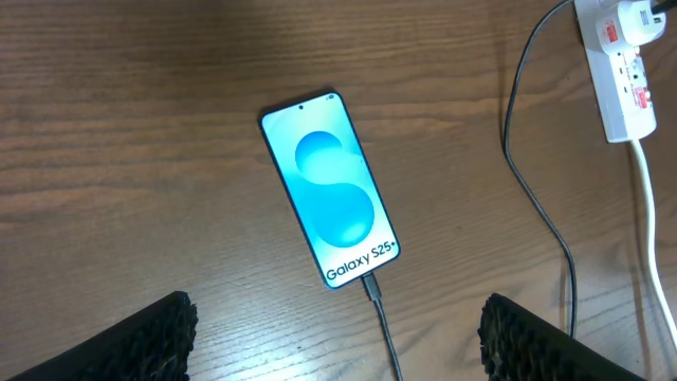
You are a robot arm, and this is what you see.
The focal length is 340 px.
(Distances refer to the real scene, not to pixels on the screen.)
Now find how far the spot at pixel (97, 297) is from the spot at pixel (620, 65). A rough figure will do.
560 mm

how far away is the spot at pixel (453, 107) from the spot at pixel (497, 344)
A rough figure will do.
295 mm

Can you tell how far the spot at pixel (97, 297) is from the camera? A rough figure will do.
241 mm

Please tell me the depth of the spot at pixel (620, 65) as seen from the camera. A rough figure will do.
390 mm

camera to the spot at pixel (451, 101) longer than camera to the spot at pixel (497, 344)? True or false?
true

